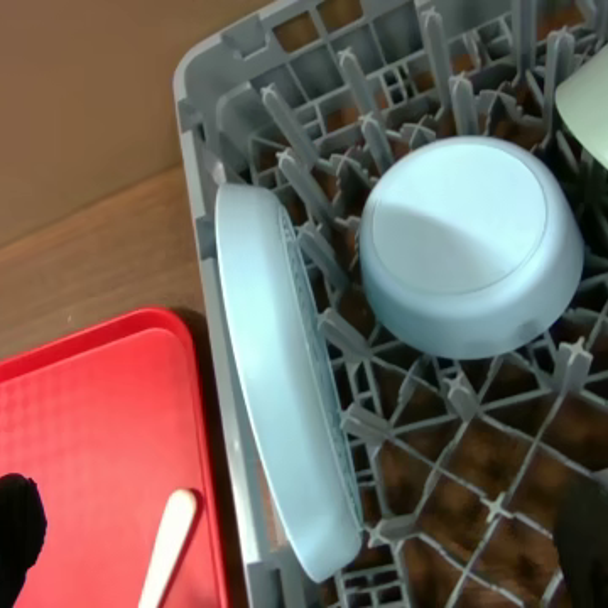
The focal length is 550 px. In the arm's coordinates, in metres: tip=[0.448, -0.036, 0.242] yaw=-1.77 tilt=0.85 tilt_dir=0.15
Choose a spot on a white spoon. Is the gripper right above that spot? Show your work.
White spoon: at (178, 515)
Going straight down, the gripper lands at: (450, 506)
Error right in the picture ≈ -0.180 m
Error up in the picture ≈ -0.008 m
Picture right, in the arm's axes = (cos(yaw), sin(yaw)) = (cos(-1.77), sin(-1.77)) = (-0.198, -0.980)
Picture up, in the arm's axes = (-sin(yaw), cos(yaw)) = (0.980, -0.198)
Move = error right × picture right + error up × picture up = -0.180 × (-0.198, -0.980) + (-0.008) × (0.980, -0.198) = (0.028, 0.178) m
New position = tip + move = (0.448, -0.036) + (0.028, 0.178) = (0.476, 0.142) m
Length of the move = √(0.028² + 0.178²) = 0.180 m
Lined up (within 0.02 m)? 0.180 ≥ 0.02, so no
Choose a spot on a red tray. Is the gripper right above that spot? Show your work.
Red tray: at (76, 416)
Going straight down, the gripper lands at: (450, 506)
Error right in the picture ≈ -0.285 m
Error up in the picture ≈ 0.065 m
Picture right, in the arm's axes = (cos(yaw), sin(yaw)) = (cos(-1.77), sin(-1.77)) = (-0.198, -0.980)
Picture up, in the arm's axes = (-sin(yaw), cos(yaw)) = (0.980, -0.198)
Move = error right × picture right + error up × picture up = -0.285 × (-0.198, -0.980) + 0.065 × (0.980, -0.198) = (0.120, 0.266) m
New position = tip + move = (0.448, -0.036) + (0.120, 0.266) = (0.568, 0.230) m
Length of the move = √(0.120² + 0.266²) = 0.292 m
Lined up (within 0.02 m)? 0.292 ≥ 0.02, so no
